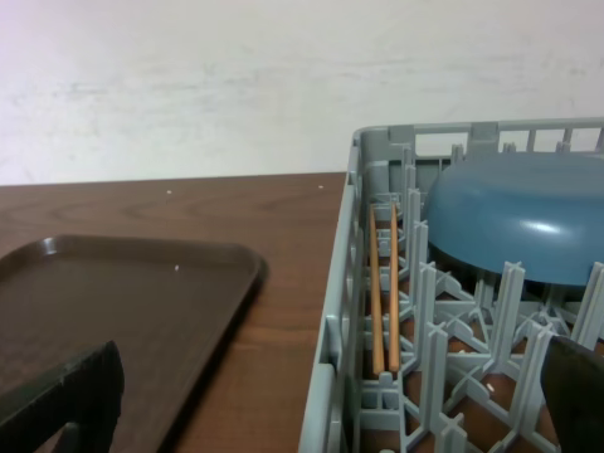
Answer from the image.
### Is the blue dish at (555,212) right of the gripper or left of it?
I'm going with right.

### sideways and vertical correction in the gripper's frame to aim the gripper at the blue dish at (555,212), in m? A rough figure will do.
The gripper should go 0.14 m right and 0.03 m down.

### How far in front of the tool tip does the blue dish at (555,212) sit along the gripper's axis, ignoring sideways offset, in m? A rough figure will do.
Estimated 0.18 m.

